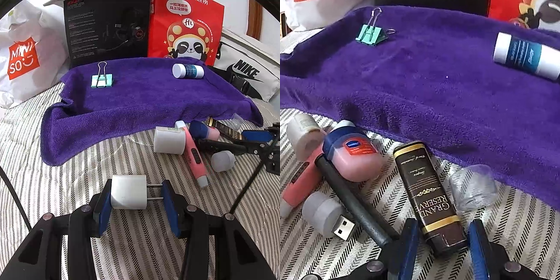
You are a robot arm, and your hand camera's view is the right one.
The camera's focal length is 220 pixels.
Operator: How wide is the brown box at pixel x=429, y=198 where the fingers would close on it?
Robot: 2.1cm
